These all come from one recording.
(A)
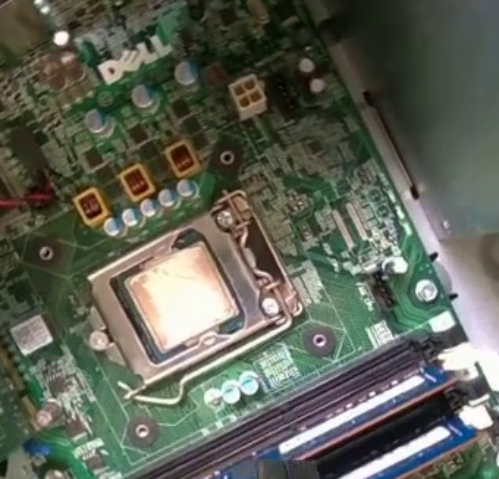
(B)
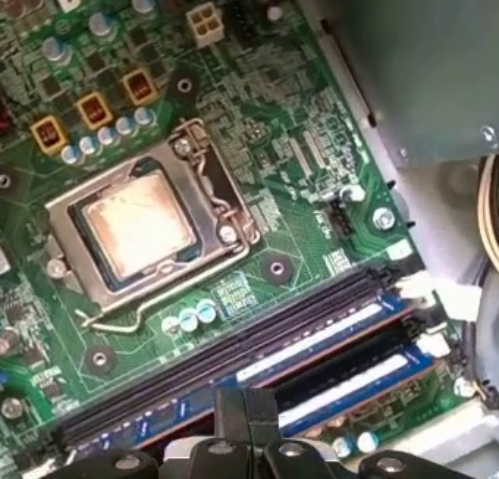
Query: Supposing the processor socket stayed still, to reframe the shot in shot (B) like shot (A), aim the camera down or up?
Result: up
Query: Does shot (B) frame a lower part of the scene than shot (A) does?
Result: yes
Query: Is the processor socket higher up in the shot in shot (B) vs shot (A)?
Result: yes
